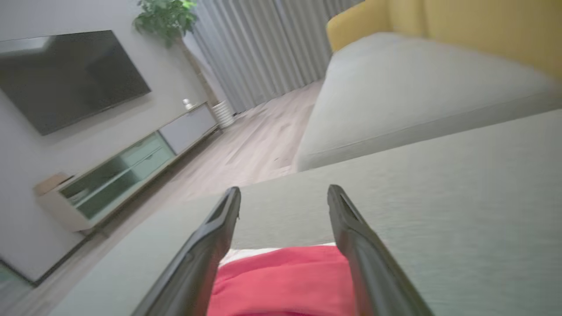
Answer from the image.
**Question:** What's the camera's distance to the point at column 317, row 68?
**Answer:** It's 331.8 centimetres away.

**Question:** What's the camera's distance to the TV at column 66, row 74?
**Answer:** It's 175.9 centimetres away.

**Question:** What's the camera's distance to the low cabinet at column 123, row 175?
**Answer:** It's 185.8 centimetres away.

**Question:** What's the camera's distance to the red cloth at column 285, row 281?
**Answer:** It's 14.8 centimetres away.

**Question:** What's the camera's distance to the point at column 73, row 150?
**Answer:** It's 177.3 centimetres away.

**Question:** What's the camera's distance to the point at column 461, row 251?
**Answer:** It's 15.7 centimetres away.

